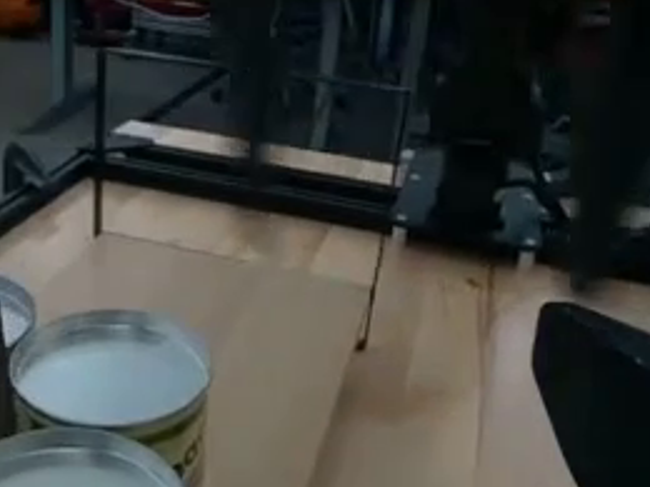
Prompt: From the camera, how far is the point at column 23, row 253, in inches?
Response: 24.4

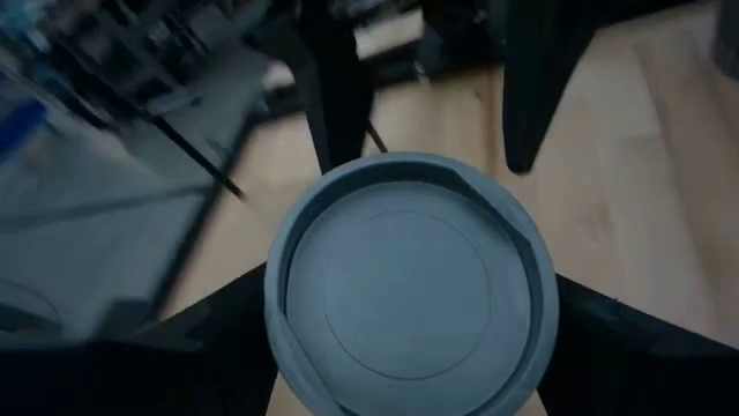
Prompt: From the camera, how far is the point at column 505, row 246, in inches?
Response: 3.6

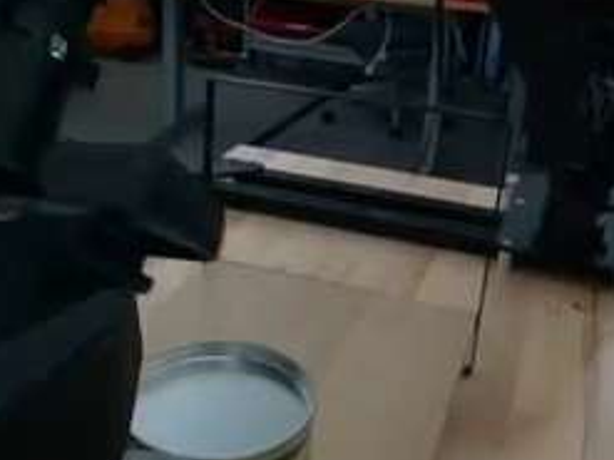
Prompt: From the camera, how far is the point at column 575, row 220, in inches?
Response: 27.9

